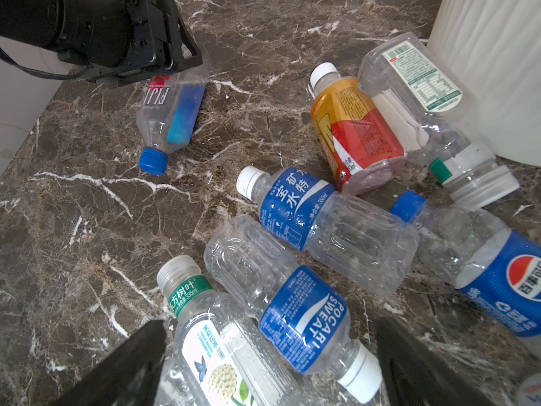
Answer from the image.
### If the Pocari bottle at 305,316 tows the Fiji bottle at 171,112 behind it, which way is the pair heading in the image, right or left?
right

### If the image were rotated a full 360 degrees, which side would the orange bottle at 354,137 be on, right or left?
right

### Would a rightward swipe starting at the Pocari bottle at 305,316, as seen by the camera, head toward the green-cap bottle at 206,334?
no

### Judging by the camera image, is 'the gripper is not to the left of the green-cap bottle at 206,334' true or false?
true

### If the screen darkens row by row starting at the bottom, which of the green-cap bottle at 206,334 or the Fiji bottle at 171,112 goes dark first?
the green-cap bottle

